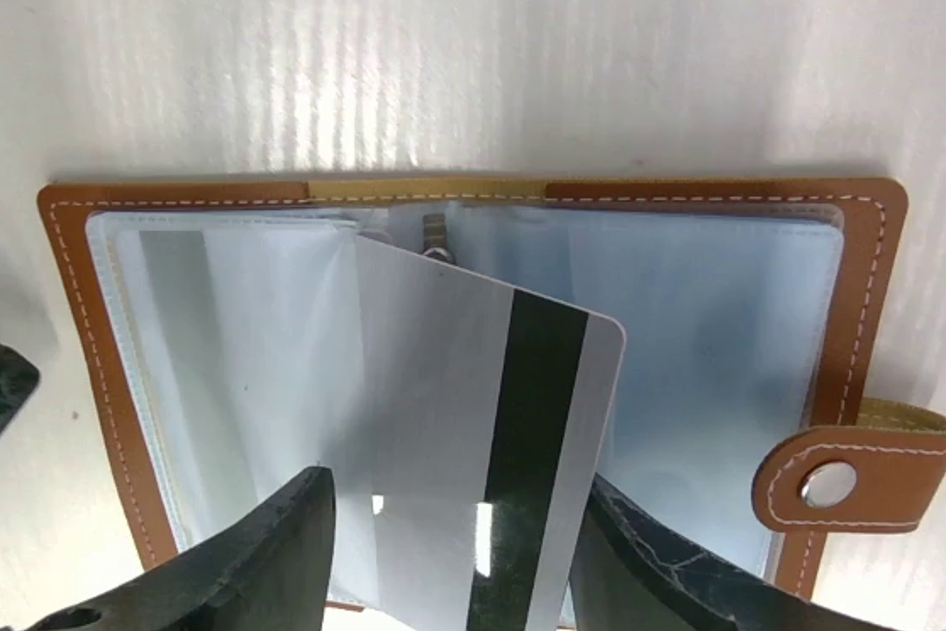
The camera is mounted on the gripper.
Is the brown card holder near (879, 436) left or right of the gripper, and by how much in mm? Digits only. Count left as positive.
-80
